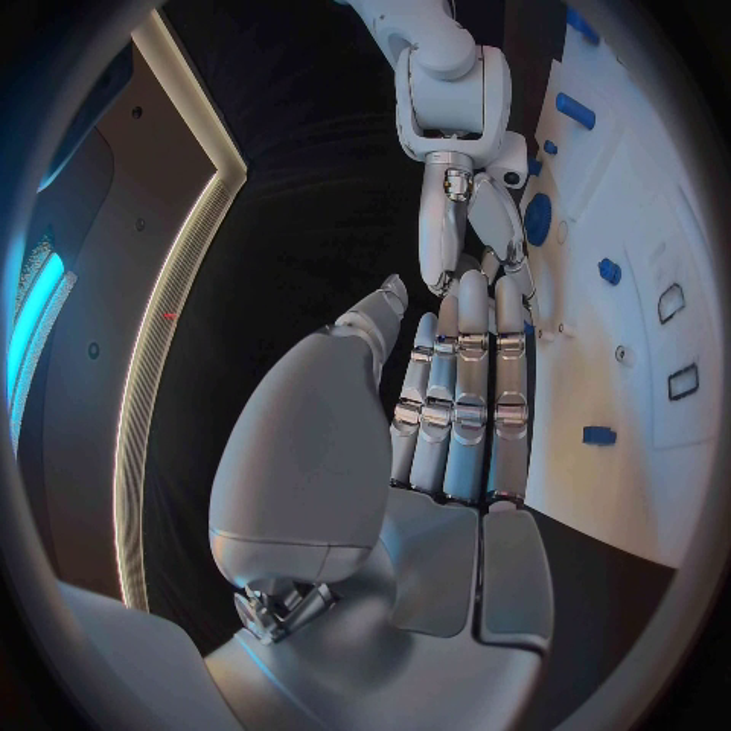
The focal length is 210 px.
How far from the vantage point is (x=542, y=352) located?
216 millimetres

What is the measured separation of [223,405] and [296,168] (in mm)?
1192

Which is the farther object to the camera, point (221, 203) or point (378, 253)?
point (221, 203)

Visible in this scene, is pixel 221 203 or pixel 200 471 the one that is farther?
pixel 221 203

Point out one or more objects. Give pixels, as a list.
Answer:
- small blue peg (599, 436)

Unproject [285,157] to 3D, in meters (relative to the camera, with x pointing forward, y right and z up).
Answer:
(1.092, -0.580, 1.143)

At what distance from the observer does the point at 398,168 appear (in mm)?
875

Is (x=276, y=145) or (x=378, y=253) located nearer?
(x=378, y=253)

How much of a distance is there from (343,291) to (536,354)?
69.1 cm

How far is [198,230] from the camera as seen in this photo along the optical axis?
96.3 centimetres

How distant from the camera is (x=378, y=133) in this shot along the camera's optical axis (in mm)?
915

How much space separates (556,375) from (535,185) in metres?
0.251

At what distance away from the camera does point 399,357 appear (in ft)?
2.229

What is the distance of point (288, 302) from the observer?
2.758 feet

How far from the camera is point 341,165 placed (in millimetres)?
960

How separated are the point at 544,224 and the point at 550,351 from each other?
0.478 feet

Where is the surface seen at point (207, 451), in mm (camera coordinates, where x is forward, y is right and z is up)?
(799, -786, -333)

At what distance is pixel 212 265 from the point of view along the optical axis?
40.48 inches
